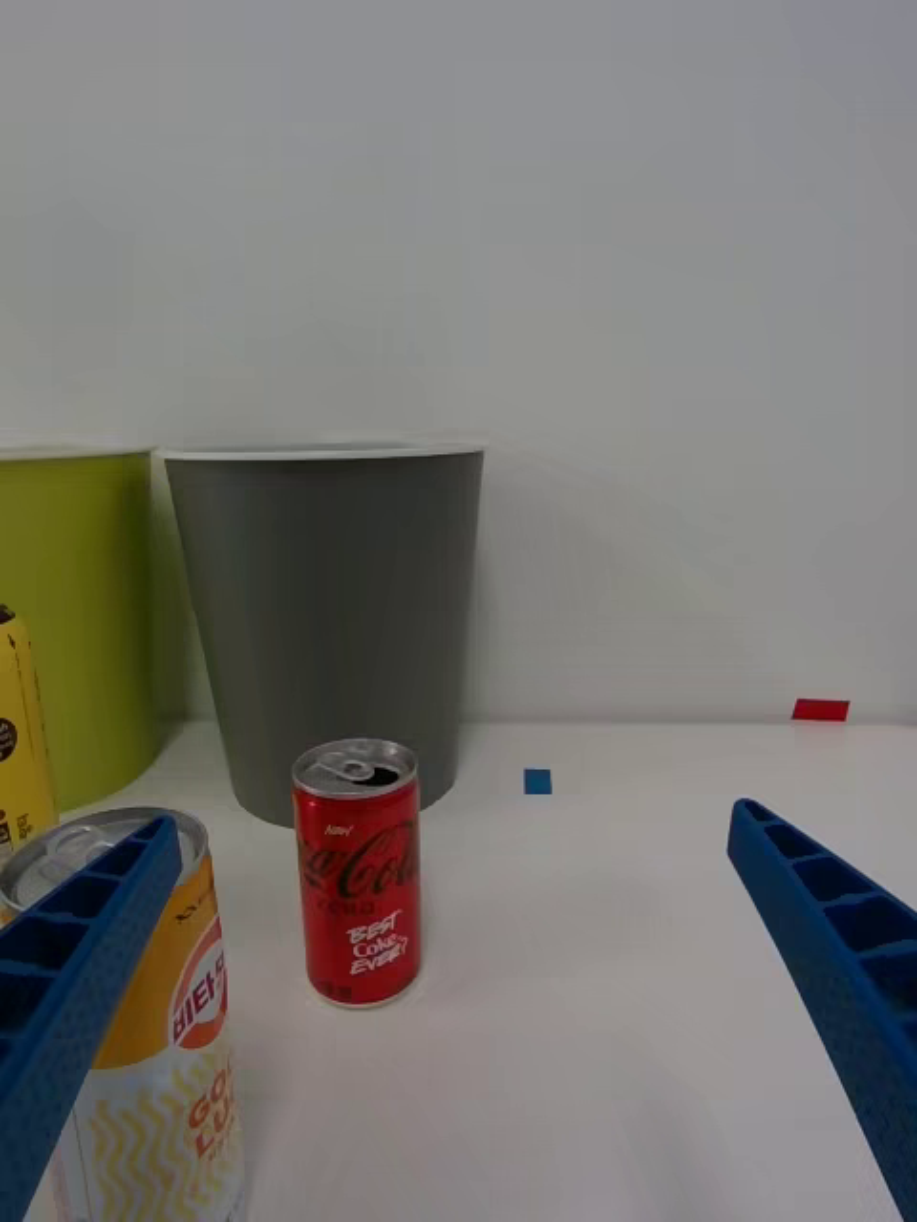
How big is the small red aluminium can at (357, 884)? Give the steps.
True size ≈ 11.3 cm
Edge pixels: (355, 739), (359, 1005)
Apparent size = √((359 - 355)² + (1005 - 739)²) = 266 px
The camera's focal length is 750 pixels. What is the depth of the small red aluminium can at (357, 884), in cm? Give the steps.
Depth = focal length · true size / apparent size = 750 · 11.3 / 266 = 31.9 cm
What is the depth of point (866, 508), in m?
0.576
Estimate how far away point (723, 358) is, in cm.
54.8
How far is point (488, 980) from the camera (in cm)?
33.9
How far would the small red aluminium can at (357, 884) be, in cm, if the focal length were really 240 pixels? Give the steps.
Depth = focal length · true size / apparent size = 240 · 11.3 / 266 = 10.2 cm
